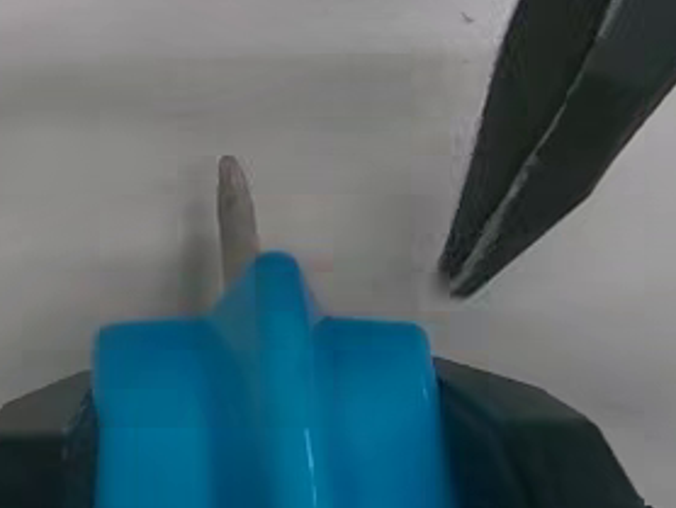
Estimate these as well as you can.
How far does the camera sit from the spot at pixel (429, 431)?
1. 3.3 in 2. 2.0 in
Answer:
1.
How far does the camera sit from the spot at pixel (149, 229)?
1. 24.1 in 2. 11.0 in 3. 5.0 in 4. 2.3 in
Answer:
3.
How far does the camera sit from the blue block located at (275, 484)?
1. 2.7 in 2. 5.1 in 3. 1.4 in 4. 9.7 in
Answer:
1.
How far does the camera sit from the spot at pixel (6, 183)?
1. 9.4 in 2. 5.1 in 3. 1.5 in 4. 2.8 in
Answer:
2.
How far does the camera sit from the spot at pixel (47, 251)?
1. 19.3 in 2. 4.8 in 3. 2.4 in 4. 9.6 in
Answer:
2.
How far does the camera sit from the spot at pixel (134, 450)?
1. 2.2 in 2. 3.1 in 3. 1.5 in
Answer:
2.
